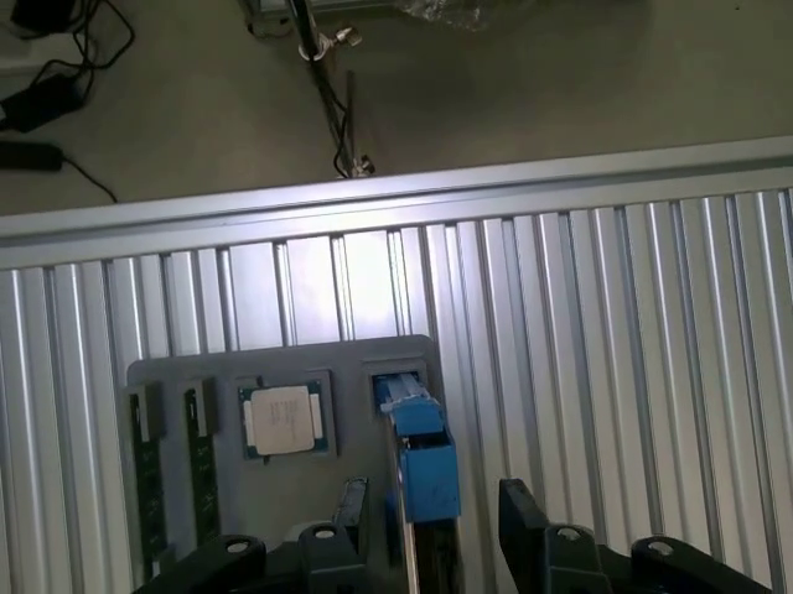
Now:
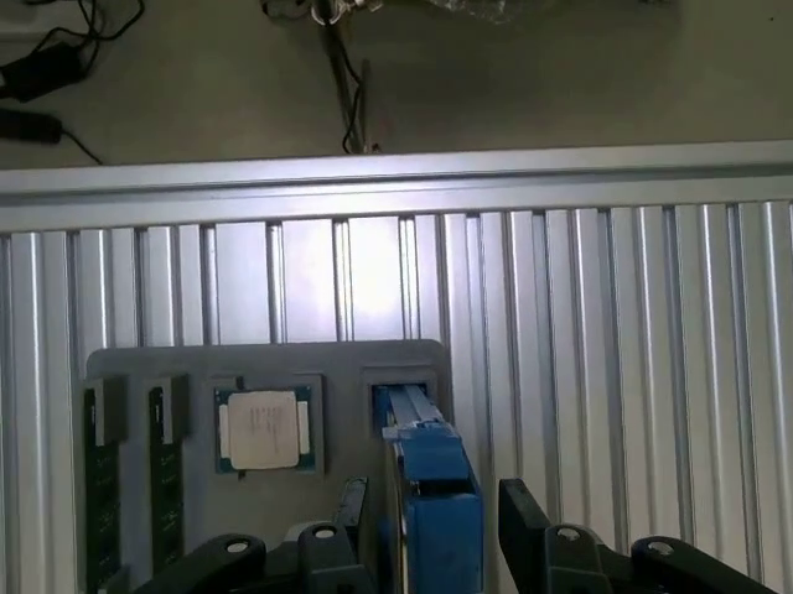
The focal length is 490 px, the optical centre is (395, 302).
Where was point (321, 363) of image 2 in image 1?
[328, 360]
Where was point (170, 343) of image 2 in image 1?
[196, 351]
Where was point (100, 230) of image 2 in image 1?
[130, 258]
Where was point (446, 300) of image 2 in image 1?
[432, 299]
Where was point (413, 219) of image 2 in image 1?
[399, 232]
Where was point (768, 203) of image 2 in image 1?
[706, 198]
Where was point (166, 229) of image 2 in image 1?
[187, 254]
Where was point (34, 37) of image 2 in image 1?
[30, 70]
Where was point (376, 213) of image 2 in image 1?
[366, 228]
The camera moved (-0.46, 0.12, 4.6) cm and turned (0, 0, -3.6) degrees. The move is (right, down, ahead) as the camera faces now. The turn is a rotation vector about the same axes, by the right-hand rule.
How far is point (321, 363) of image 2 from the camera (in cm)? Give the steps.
Same point in image 1: (328, 360)
Lens distortion: small
Corrected for the turn = (328, 360) rotated by (0, 0, 3.6) degrees = (324, 356)
Shift in y = 356 - 363 = -7 px, too small to triangulate
Estimated depth ≈ 27.9 cm
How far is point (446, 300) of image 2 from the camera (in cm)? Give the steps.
Same point in image 1: (432, 299)
Lens distortion: small
Corrected for the turn = (432, 299) rotated by (0, 0, 3.6) degrees = (432, 301)
Shift in x = 432 - 446 = -14 px
Pixels from centre = 432 - 395 = 37 px
Depth = (focal length * move right - pixels from centre * move ahead) / shift = (490 * (-0.46) - 37 * 4.6) / (-14) = (-225.4 - 170.2) / (-14) = -395.6 / (-14) = 28.3 cm
